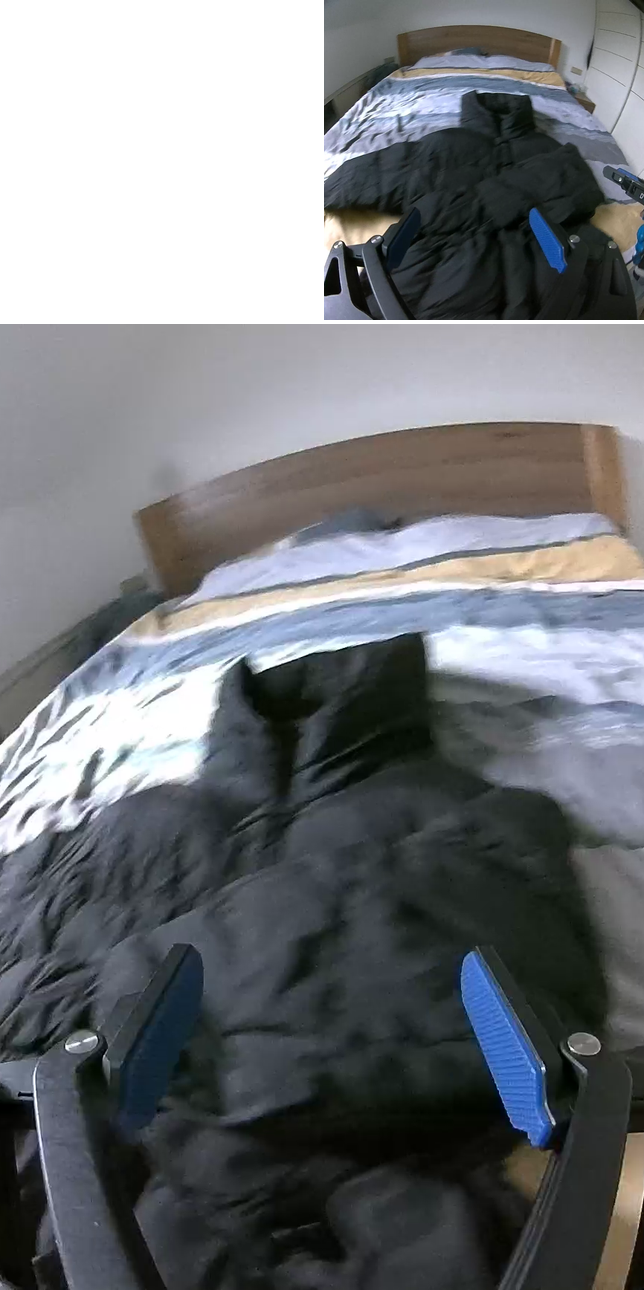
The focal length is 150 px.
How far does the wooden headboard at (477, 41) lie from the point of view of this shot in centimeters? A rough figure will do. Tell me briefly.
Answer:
About 124 cm.
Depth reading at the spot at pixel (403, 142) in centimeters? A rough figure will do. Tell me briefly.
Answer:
About 40 cm.
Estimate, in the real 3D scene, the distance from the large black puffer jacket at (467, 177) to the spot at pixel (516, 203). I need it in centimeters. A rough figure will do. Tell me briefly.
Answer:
~13 cm
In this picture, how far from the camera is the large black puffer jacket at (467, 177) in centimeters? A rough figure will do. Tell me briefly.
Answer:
It's about 34 cm away.
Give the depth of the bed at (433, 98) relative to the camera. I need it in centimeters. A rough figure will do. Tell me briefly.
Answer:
Somewhere near 71 cm.
